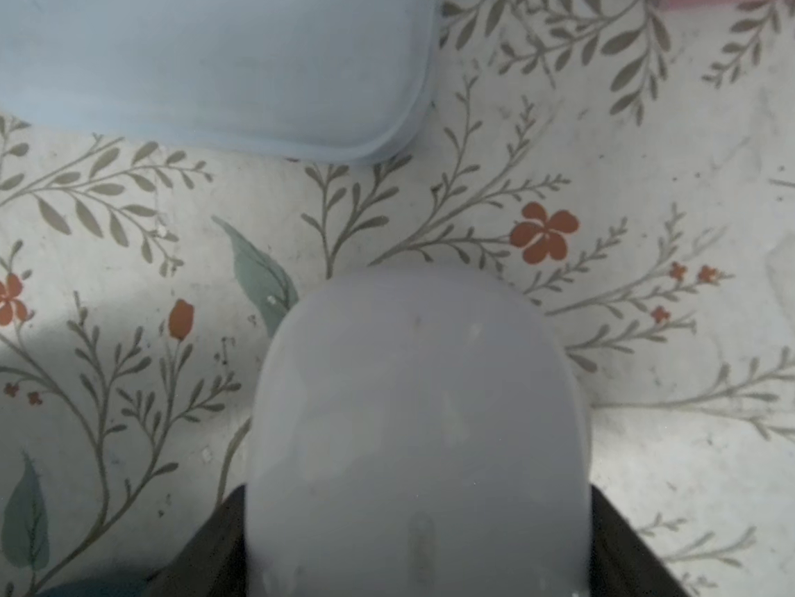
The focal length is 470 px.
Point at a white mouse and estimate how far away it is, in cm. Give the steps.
Position in the image: (438, 591)
Opposite edges: (248, 466), (588, 466)
Size in pixels = 588 - 248 = 340 px
True size ≈ 5.5 cm
Depth = focal length × true size / size in pixels = 470 × 5.5 / 340 = 7.6 cm
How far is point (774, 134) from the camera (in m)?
0.104
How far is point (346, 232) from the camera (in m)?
0.115
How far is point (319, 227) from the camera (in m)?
0.116
